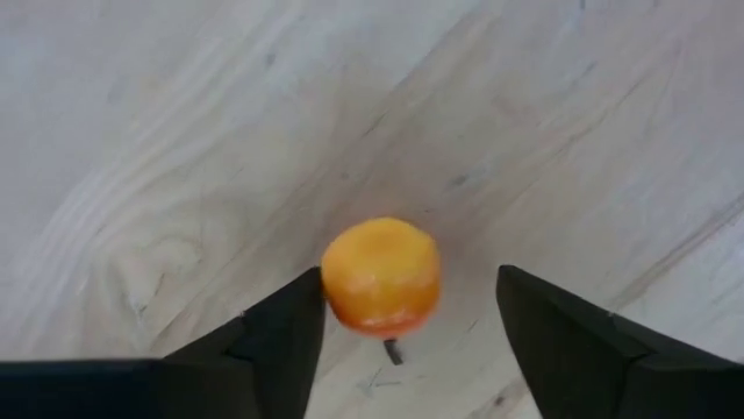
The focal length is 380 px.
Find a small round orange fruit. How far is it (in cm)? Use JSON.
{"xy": [383, 277], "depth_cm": 9.3}
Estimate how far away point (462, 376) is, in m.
0.125
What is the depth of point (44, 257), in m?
0.112
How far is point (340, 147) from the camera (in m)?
0.106
